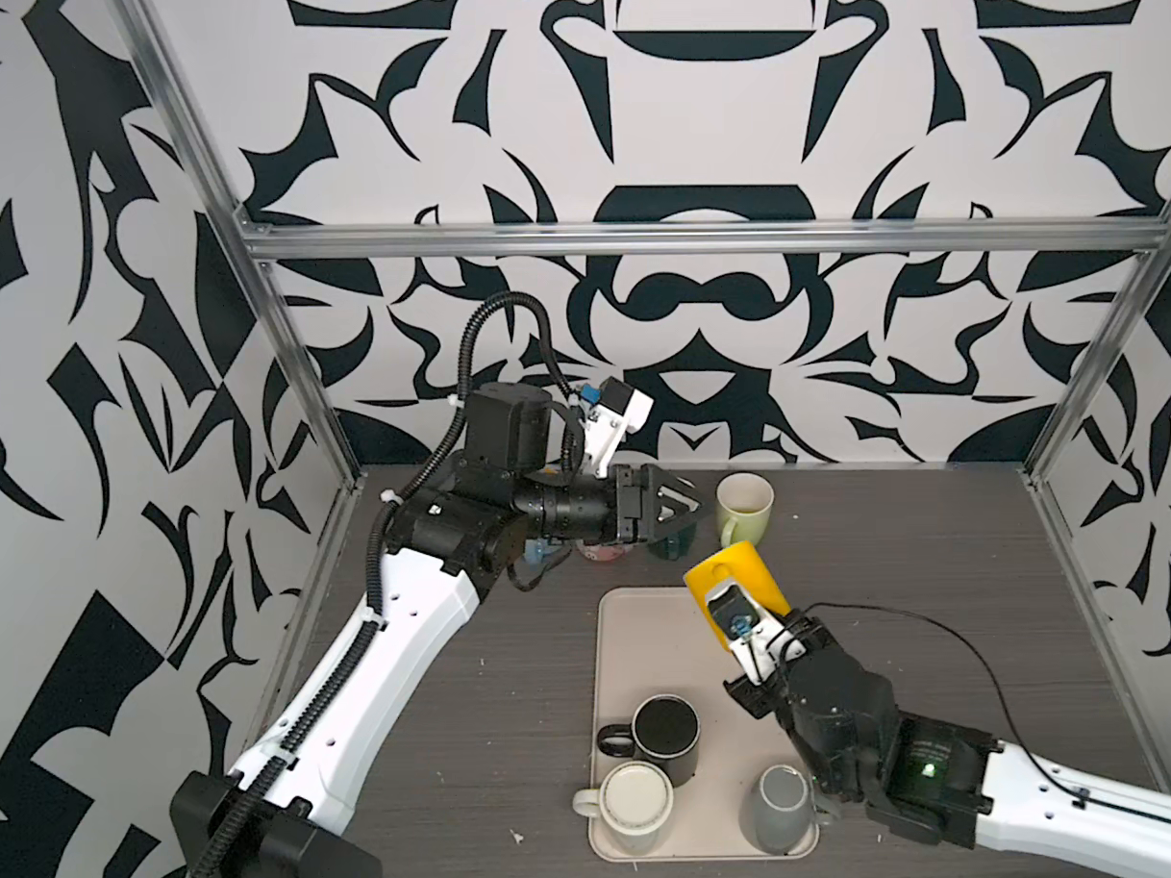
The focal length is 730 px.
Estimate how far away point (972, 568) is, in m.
1.133
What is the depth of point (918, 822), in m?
0.511
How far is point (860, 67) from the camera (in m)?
0.816
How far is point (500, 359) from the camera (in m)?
1.128
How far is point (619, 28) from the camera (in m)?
0.786
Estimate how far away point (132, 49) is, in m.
0.772
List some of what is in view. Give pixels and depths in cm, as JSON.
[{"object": "black mug", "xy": [660, 730], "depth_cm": 84.2}, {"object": "aluminium frame", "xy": [254, 241], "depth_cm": 94.9}, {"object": "white cream mug", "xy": [635, 800], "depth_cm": 80.3}]
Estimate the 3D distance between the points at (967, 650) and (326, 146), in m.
0.907
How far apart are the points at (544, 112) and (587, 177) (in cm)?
8.7
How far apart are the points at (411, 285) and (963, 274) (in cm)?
77.7
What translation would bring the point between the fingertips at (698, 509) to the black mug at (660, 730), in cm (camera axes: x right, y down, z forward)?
-3.7, 24.8, 15.9
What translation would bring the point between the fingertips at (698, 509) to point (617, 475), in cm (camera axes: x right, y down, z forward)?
-7.1, -2.4, -8.2
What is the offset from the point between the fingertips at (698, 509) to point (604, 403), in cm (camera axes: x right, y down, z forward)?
-8.5, -9.0, -4.6
